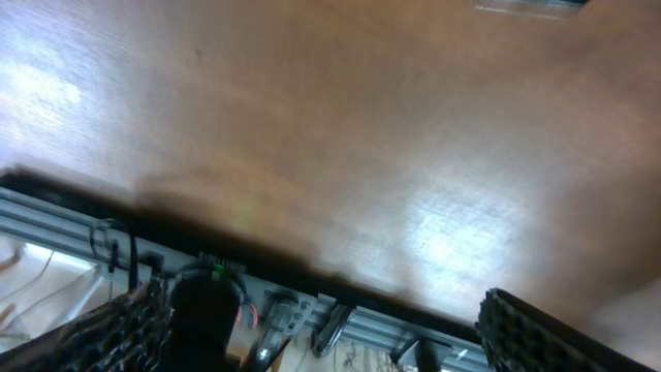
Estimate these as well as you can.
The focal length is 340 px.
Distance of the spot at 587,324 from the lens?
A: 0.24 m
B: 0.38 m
B
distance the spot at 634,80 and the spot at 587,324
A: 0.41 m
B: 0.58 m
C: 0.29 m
C
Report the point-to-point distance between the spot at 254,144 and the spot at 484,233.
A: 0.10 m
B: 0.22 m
B
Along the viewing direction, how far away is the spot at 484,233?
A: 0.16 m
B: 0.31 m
B
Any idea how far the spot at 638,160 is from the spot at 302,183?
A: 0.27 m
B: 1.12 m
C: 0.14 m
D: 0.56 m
A
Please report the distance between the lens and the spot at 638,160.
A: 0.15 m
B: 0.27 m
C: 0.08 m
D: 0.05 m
B
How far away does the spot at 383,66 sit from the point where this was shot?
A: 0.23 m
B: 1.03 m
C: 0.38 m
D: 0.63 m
A
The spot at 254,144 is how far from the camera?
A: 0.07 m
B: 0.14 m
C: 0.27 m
C
